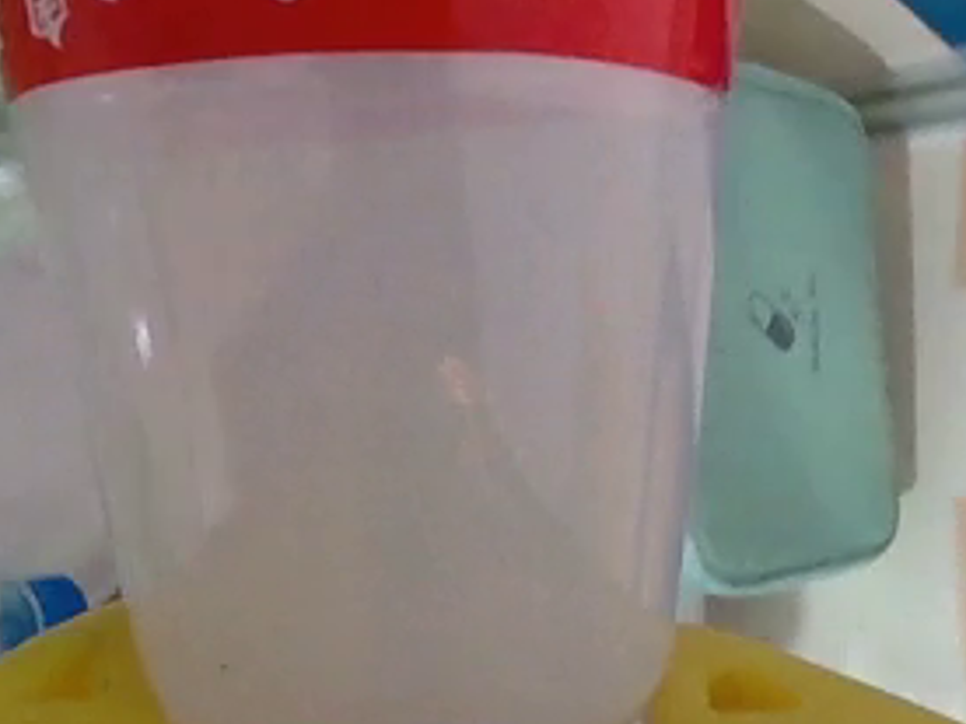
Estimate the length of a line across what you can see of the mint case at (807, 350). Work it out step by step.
Real size ≈ 26.1 cm
Edge pixels: (790, 577), (828, 92)
Size in the image = √((828 − 790)² + (577 − 92)²) = 486 px
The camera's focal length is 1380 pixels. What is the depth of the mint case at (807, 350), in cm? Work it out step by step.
Distance = focal length × real size ÷ size in the image = 1380 × 26.1 ÷ 486 = 74.1 cm
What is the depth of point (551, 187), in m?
0.065
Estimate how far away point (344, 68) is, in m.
0.062
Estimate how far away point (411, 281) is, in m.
0.064
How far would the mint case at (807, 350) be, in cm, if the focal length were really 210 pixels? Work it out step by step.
Distance = focal length × real size ÷ size in the image = 210 × 26.1 ÷ 486 = 11.3 cm
